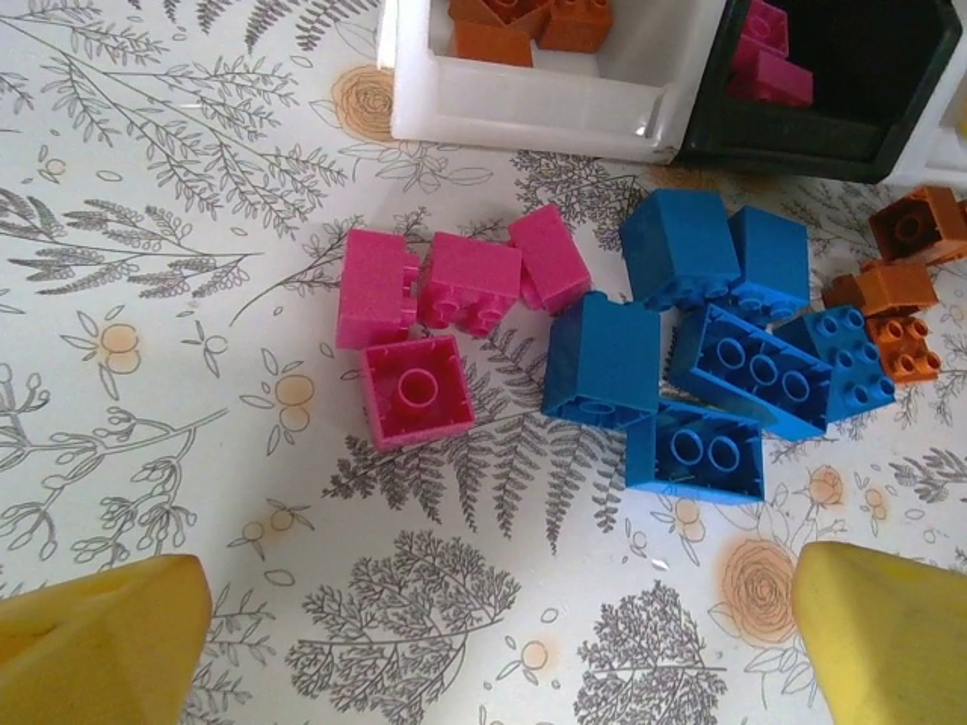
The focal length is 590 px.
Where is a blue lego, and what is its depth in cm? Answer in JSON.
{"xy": [606, 343], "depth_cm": 20.7}
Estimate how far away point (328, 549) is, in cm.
19.0
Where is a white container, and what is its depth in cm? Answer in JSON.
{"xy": [620, 101], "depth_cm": 23.1}
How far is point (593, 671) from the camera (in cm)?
20.2
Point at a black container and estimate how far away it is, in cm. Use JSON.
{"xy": [874, 53], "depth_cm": 27.8}
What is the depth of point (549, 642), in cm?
20.1
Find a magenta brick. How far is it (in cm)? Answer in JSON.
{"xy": [555, 278], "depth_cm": 21.0}
